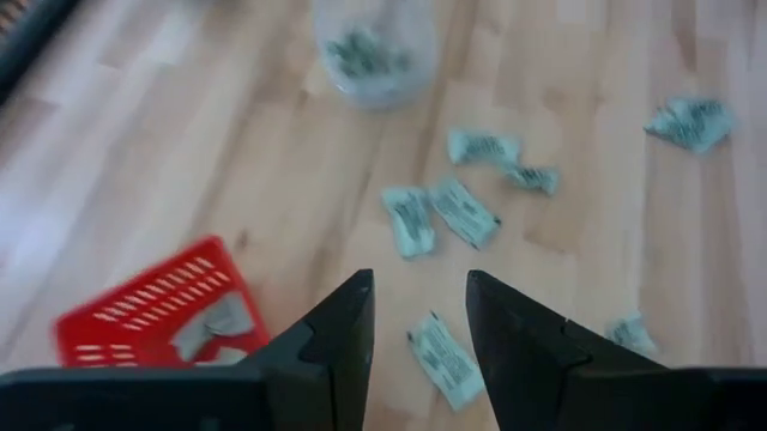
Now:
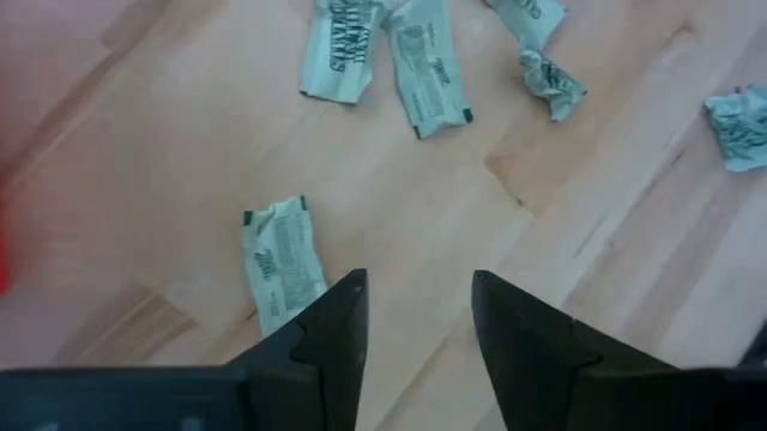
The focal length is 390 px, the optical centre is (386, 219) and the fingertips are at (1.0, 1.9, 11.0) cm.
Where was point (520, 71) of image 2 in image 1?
[511, 182]
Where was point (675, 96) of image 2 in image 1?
[621, 136]
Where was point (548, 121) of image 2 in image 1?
[547, 197]
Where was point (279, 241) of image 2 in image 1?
[432, 343]
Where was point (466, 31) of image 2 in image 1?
[470, 181]
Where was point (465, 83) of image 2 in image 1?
[485, 206]
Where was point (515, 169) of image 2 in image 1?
[544, 233]
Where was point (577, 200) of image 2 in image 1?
[599, 231]
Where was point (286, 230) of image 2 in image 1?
[432, 335]
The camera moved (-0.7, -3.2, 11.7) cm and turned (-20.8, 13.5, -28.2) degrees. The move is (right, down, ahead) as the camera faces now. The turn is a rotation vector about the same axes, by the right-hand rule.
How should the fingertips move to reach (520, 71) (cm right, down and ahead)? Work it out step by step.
In image 1: (511, 182)
Lens distortion: small
Without the rotation = (511, 182) rotated by (20.8, -13.5, 28.2) degrees = (461, 85)
Disparity in x = 461 - 520 = -59 px
Pixels from centre = 461 - 386 = 75 px
Depth = (focal length · move right - pixels from centre · move ahead) / disparity = (390 · (-0.7) - 75 · 11.7) / (-59) = (-273 - 877.5) / (-59) = -1150.5 / (-59) = 19.5 cm
Right of the camera = (x - centre x) · depth / focal length = (520 - 386) · 19.5 / 390 = 6.7 cm
Down from the camera = (y - centre y) · depth / focal length = (71 - 219) · 19.5 / 390 = -7.4 cm
Offset = (right, down, depth) - fingertips = (6.7, -7.4, 19.5) - (1.0, 1.9, 11.0) = (5.7, -9.3, 8.5) cm
If I closed now, would that point be between the fingertips? no
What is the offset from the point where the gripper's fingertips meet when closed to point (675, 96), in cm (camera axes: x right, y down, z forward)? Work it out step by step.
In image 1: (621, 136)
Lens distortion: small
Without the rotation = (621, 136) rotated by (20.8, -13.5, 28.2) degrees = (571, 99)
Disparity in x = 571 - 675 = -104 px
Pixels from centre = 571 - 386 = 185 px
Depth = (focal length · move right - pixels from centre · move ahead) / disparity = (390 · (-0.7) - 185 · 11.7) / (-104) = (-273 - 2164.5) / (-104) = -2437.5 / (-104) = 23.4 cm
Right of the camera ≈ 17.6 cm
Down from the camera ≈ -7.5 cm
Offset = (right, down, depth) - fingertips = (17.6, -7.5, 23.4) - (1.0, 1.9, 11.0) = (16.6, -9.4, 12.4) cm
If I closed now, would that point be between the fingertips? no
